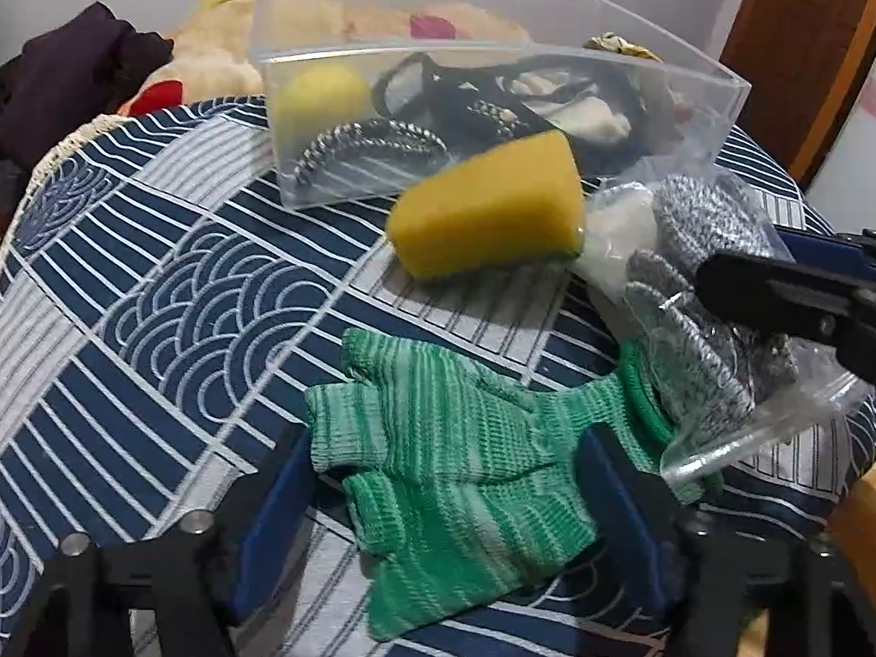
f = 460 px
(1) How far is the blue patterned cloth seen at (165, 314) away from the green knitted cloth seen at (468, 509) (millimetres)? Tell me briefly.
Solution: They're about 126 millimeters apart.
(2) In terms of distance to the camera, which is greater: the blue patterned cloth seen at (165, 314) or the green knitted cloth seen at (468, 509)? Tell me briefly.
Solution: Farther: the blue patterned cloth
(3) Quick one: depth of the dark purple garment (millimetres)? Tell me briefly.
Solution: It's roughly 419 millimeters from the lens.
